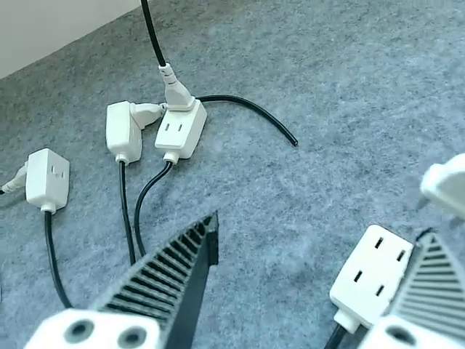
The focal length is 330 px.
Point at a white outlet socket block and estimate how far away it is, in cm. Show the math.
Location: (178, 136)
Opposite edges: (161, 122), (199, 136)
Span in the image = sqrt((199 - 161)^2 + (136 - 122)^2) = 40 px
Real span ≈ 3.2 cm
Depth = focal length * real span / span in the image = 330 * 3.2 / 40 = 26.4 cm
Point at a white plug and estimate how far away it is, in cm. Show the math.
Location: (364, 289)
Opposite edges: (341, 325), (395, 235)
Span in the image = sqrt((395 - 341)^2 + (325 - 235)^2) = 105 px
Real span ≈ 5.6 cm
Depth = focal length * real span / span in the image = 330 * 5.6 / 105 = 17.6 cm
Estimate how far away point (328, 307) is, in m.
0.19
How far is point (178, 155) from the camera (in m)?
0.26
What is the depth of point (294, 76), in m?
0.28
